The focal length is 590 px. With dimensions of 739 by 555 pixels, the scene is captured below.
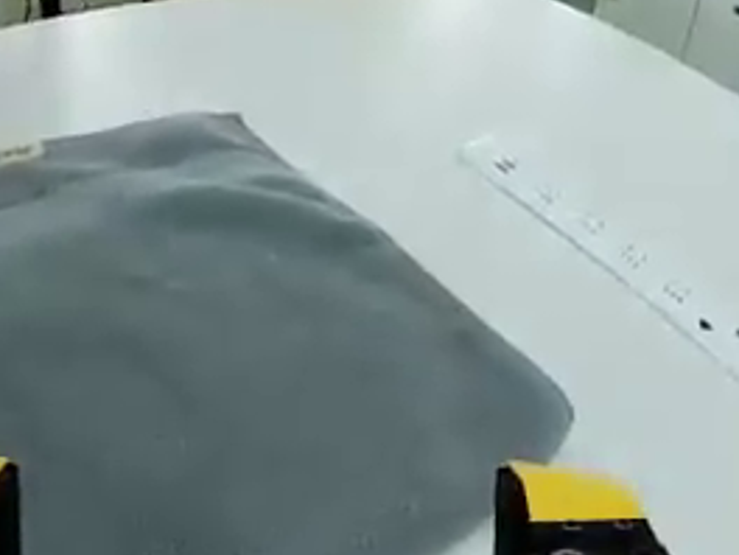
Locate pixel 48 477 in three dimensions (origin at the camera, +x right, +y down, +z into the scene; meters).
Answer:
(-0.124, 0.085, 0.204)

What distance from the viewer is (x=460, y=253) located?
367mm

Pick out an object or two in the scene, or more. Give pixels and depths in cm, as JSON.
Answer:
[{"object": "towel", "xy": [144, 379], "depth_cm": 24.9}]

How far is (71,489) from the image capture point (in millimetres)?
203

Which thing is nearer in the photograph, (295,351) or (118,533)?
(118,533)

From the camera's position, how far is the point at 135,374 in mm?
251

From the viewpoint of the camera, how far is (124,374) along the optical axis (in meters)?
0.248

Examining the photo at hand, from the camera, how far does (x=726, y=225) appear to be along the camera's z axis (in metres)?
0.458

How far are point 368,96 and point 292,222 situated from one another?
0.722 feet

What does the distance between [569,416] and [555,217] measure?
0.185m

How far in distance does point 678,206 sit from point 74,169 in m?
0.480

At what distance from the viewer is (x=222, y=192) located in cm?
35.2

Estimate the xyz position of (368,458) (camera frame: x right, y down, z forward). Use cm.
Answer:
(0.2, 7.7, 24.6)

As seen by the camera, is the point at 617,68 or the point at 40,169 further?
the point at 617,68

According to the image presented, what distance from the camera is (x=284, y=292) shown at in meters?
0.306

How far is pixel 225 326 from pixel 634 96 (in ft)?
1.936

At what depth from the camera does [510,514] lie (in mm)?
103

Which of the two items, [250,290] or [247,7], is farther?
[247,7]
